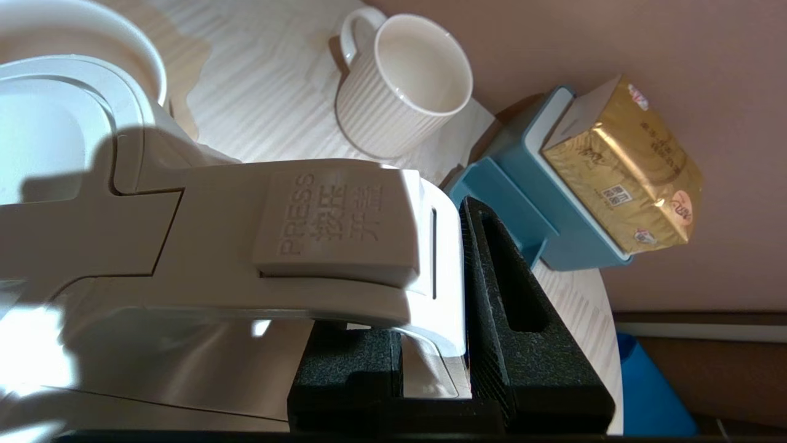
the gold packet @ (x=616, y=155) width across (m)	0.094
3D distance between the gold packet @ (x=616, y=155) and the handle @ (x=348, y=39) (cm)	24.4
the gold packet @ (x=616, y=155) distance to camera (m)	0.316
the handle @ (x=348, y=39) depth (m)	0.343
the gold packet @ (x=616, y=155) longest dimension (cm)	15.8
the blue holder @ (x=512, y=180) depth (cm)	38.3
